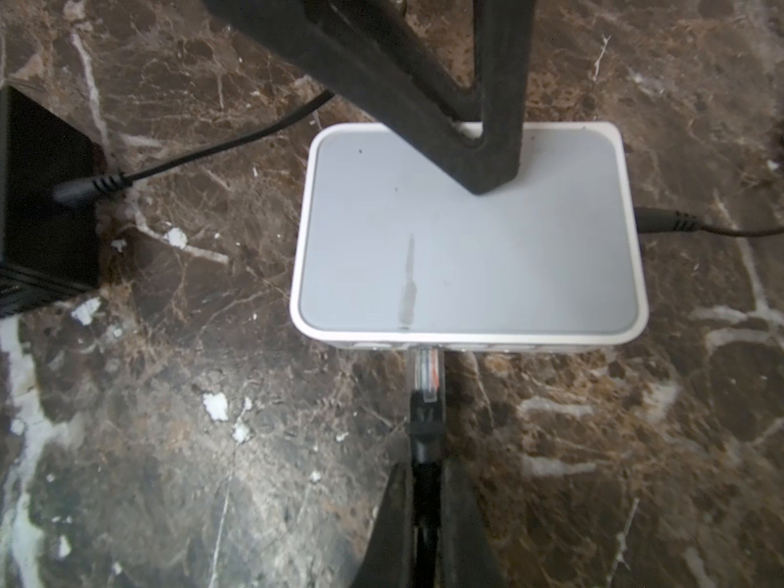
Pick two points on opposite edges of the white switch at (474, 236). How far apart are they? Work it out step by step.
Physical size: about 10.3 cm
Edges: (298, 236), (637, 236)
Size in pixels = 637 - 298 = 339 px
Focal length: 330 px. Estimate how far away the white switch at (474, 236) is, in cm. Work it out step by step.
Distance = focal length * physical size / size in pixels = 330 * 10.3 / 339 = 10.0 cm
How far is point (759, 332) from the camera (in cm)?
11.3
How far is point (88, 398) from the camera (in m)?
0.114
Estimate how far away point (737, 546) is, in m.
0.097
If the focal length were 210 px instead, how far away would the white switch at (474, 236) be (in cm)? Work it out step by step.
Distance = focal length * physical size / size in pixels = 210 * 10.3 / 339 = 6.4 cm
